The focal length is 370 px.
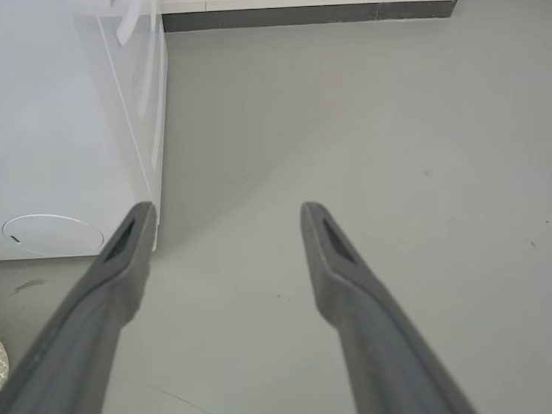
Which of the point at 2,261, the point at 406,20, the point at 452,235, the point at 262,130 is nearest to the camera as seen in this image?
the point at 2,261

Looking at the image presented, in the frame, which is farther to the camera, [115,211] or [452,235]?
[452,235]

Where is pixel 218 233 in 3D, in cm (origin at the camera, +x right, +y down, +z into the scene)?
(-8.6, 3.8, 55.0)

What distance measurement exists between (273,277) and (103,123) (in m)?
0.32

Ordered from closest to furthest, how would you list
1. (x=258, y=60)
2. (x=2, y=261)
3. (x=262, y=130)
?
(x=2, y=261), (x=262, y=130), (x=258, y=60)

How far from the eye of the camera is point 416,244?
0.57 meters

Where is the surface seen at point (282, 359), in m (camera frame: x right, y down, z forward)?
(0.006, 0.184, 0.460)

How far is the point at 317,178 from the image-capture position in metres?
0.62

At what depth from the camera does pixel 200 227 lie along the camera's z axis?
1.809ft

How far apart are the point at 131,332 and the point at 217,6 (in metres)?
0.72

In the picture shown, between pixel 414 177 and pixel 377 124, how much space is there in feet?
0.43

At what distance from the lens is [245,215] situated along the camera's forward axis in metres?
0.57

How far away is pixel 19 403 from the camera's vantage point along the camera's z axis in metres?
0.05

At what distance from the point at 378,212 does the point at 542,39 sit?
0.68 m

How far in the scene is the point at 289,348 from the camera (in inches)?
18.41

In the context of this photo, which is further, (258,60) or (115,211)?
(258,60)

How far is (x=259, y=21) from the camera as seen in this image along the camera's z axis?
2.828 feet

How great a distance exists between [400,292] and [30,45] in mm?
498

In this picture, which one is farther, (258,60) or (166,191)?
(258,60)

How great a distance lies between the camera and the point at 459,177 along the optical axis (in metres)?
0.65

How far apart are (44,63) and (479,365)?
1.822ft

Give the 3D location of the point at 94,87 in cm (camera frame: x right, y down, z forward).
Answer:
(-13.7, -9.1, 26.0)

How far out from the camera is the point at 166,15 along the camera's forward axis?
32.06 inches
